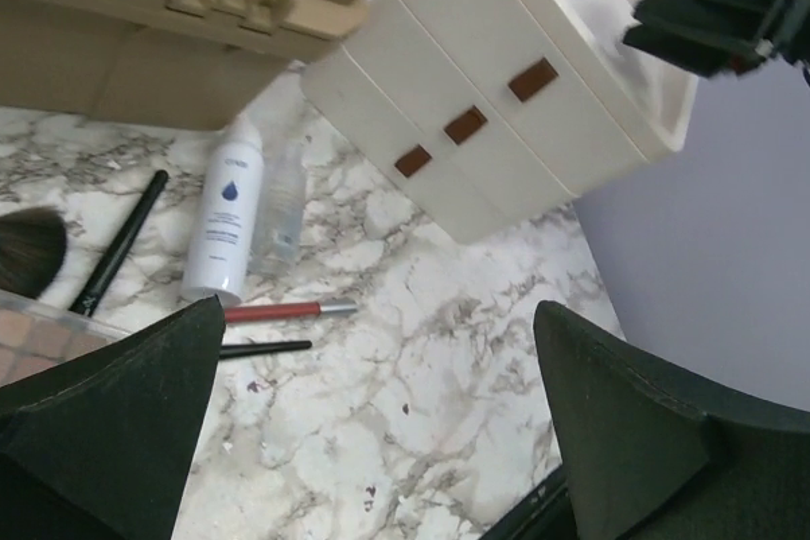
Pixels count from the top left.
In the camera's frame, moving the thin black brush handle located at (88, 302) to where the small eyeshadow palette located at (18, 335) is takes 21 millimetres to the left, 16 millimetres down and 34 millimetres back.
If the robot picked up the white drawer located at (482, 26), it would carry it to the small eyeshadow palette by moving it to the left in the frame.
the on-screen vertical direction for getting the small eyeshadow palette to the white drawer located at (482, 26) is up
